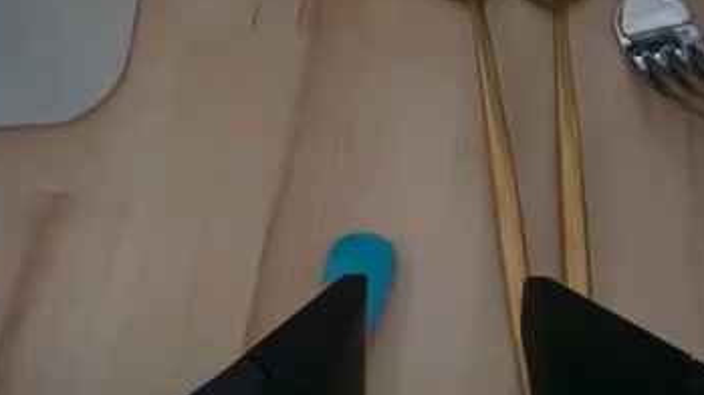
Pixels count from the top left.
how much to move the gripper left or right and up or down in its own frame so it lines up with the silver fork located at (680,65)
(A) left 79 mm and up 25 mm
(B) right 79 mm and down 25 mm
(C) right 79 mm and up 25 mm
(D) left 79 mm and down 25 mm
C
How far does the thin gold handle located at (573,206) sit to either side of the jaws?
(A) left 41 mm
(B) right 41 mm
B
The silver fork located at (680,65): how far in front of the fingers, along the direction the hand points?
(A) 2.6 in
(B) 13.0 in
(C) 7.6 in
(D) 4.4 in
D
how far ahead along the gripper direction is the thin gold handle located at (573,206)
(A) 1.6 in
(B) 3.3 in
B
